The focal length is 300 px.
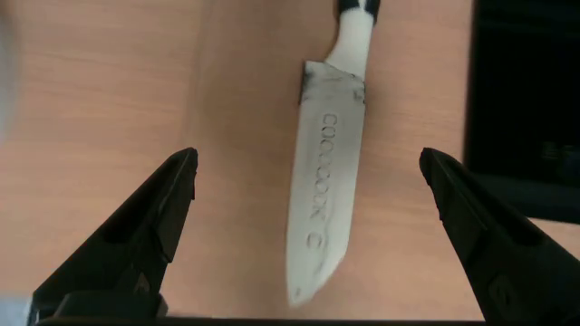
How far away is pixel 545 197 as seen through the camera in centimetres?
22.4

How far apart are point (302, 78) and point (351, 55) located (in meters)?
0.039

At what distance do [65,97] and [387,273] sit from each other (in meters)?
0.274

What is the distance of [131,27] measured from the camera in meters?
0.225

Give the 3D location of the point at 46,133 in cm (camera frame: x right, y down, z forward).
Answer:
(-17.8, -2.0, 21.9)

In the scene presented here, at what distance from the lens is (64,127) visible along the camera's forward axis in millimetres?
220

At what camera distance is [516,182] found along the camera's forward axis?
225mm

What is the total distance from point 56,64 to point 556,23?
38.4 cm

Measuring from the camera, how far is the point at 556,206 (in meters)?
0.224

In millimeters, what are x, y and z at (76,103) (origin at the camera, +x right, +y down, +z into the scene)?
(-157, -42, 221)

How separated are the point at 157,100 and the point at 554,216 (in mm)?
314

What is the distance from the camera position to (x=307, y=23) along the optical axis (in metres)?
0.227

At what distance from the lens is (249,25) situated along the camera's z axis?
22.6 cm

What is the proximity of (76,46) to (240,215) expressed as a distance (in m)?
0.178

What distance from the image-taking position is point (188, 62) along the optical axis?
0.737 feet

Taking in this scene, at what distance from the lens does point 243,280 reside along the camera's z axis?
217 mm

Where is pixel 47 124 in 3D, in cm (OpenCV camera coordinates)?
(-17.7, -2.7, 22.0)

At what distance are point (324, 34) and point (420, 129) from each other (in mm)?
103
